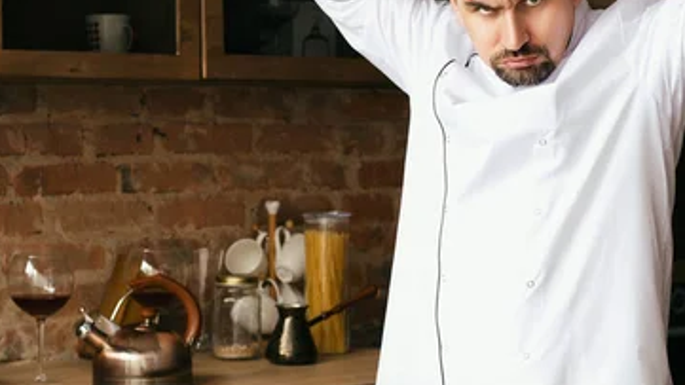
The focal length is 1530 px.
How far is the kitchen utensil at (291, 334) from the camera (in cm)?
366.2
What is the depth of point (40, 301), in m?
3.38
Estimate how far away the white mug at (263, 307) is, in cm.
376.4
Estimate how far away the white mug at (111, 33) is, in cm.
339.8
